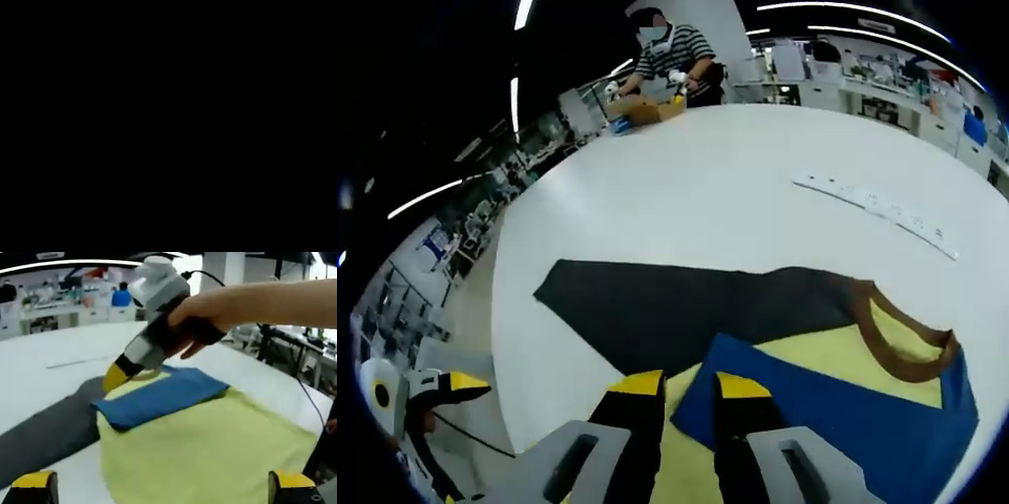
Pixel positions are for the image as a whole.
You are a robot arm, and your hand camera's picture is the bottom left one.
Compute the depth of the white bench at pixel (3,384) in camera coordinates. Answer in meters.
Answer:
0.358 meters
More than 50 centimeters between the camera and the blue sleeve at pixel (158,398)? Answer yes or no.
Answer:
no
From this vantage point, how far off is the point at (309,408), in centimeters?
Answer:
40.8 centimeters
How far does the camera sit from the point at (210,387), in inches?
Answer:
17.0 inches
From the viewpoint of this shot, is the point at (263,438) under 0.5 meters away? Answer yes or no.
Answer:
yes
